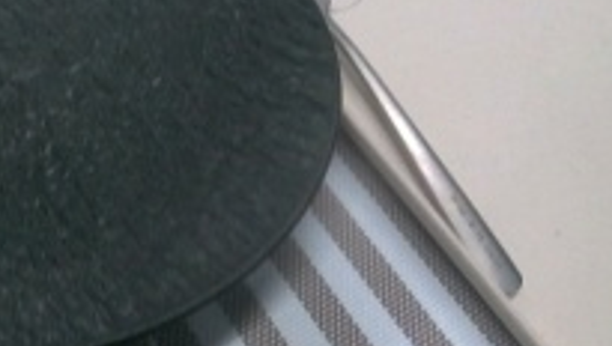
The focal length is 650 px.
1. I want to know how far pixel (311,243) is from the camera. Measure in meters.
It's roughly 0.213 meters from the lens.
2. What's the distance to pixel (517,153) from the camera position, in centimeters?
It's 25.0 centimeters away.
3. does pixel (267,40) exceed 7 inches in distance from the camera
Yep
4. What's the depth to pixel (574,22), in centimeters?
Looks like 30.0 centimeters.
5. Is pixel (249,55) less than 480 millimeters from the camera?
Yep
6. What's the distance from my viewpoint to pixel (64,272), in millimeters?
Its depth is about 174 millimeters.
